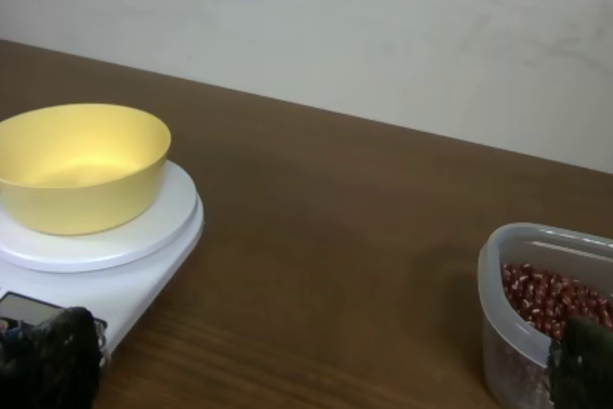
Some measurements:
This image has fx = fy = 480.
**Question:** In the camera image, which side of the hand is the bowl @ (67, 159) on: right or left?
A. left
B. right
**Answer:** A.

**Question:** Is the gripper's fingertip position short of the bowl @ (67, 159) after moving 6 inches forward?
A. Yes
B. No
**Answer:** A.

